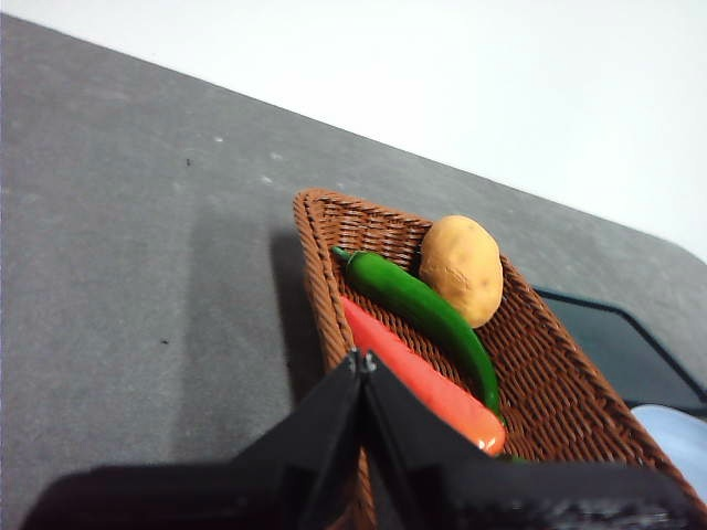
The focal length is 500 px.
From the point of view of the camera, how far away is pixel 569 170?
911mm

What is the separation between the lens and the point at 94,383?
0.241m

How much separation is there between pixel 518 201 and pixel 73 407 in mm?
757

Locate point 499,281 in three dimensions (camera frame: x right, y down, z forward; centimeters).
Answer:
(10.6, 1.2, 38.6)

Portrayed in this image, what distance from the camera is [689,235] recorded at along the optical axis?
1.069 meters

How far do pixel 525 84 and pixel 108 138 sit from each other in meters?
0.617

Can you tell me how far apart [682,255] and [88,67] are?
1090mm

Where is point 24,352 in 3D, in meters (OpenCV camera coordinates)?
(-0.159, 0.041, 0.238)

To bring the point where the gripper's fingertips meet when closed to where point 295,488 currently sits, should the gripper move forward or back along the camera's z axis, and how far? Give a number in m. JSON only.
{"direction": "back", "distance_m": 0.071}

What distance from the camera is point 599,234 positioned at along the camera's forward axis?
89.7cm

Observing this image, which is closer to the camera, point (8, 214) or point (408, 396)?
point (408, 396)

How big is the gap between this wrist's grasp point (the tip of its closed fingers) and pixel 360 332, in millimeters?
173

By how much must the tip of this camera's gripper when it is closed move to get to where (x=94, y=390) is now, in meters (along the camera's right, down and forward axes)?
(-0.126, 0.032, 0.105)

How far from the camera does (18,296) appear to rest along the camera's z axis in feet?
0.865

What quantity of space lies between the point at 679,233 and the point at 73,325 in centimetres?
114.8

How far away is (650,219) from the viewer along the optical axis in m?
1.019

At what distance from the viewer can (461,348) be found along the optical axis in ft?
1.117

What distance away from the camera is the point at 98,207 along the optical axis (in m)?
0.356

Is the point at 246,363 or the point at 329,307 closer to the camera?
the point at 329,307

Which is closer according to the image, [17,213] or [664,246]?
[17,213]

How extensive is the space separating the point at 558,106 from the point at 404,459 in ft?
2.830

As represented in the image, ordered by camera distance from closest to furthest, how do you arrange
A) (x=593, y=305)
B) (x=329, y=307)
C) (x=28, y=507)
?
(x=28, y=507)
(x=329, y=307)
(x=593, y=305)

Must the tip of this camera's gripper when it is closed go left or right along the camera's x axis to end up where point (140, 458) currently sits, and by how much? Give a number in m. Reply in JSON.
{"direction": "left", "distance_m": 0.096}

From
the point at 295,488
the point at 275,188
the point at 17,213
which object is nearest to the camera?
the point at 295,488

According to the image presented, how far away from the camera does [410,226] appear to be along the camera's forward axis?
414 millimetres

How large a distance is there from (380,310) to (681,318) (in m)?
0.537

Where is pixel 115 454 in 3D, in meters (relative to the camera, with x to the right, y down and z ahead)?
(-0.106, 0.081, 0.217)
